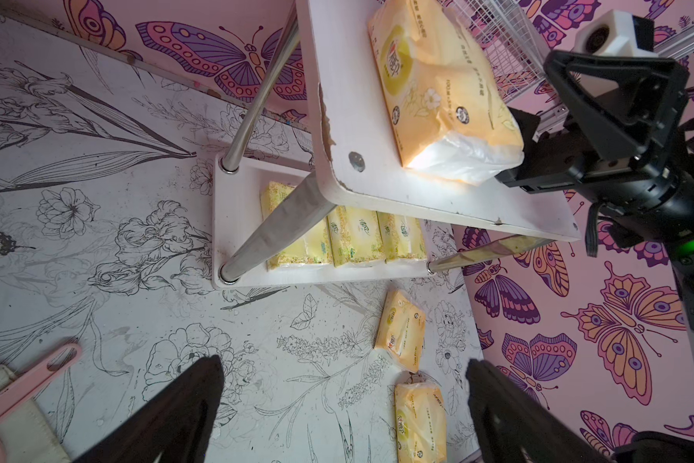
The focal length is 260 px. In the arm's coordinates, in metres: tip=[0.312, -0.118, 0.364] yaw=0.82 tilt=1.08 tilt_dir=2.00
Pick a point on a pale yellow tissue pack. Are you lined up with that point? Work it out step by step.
Pale yellow tissue pack: pixel (457, 135)
Spot straight below the gripper: (191, 371)
Offset right in the image ≈ 0.059 m
Offset up in the image ≈ 0.118 m
Image right, in the arm's axes = (cos(yaw), sin(yaw)) = (cos(0.82), sin(0.82)) = (0.682, 0.731)
Image up, in the arm's axes = (-sin(yaw), cos(yaw)) = (-0.731, 0.682)
Move = offset right * image right + offset up * image up = 0.059 * (0.682, 0.731) + 0.118 * (-0.731, 0.682) = (-0.046, 0.124) m
New position = tip + move = (0.312, -0.118) + (-0.046, 0.124) = (0.266, 0.006) m
Distance to move = sqrt((-0.046)^2 + 0.124^2) = 0.132 m
Lined up (within 0.02 m)? 0.132 >= 0.02, so no
